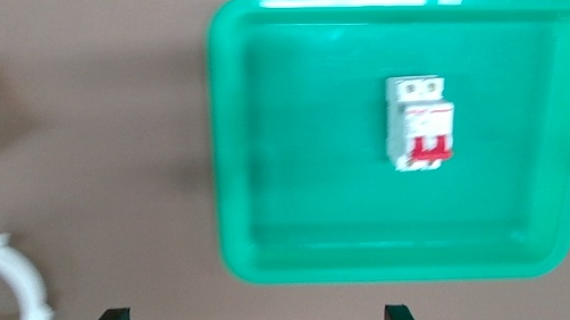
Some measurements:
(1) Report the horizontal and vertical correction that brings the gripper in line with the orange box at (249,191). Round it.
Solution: Not in view
